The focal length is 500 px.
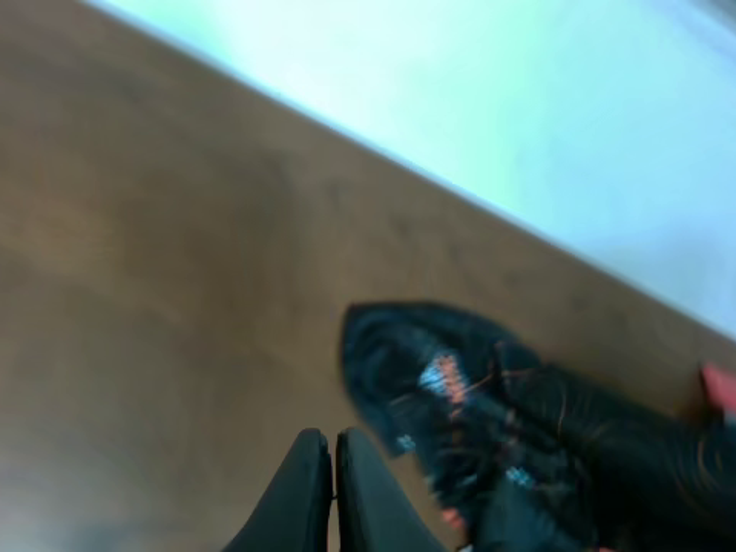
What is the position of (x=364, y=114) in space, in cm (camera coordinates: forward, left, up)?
(68.8, 0.6, 22.3)

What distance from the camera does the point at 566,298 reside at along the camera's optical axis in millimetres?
814

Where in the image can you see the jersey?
(499, 422)

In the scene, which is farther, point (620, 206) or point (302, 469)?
point (620, 206)

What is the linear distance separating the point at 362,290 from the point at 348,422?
167mm

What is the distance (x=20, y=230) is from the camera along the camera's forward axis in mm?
486

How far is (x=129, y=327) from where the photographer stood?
504 mm

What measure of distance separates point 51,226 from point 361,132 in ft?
1.37

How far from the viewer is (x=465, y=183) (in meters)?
0.77

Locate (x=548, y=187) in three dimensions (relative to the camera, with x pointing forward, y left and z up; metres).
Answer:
(0.736, -0.258, 0.127)

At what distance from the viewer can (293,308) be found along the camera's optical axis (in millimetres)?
595

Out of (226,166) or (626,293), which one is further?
(626,293)

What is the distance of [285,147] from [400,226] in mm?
192

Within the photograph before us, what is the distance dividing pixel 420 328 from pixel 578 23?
382 mm

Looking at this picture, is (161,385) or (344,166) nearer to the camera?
(161,385)

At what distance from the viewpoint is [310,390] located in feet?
1.88

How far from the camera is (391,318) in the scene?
0.64 m

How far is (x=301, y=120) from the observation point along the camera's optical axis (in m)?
0.69
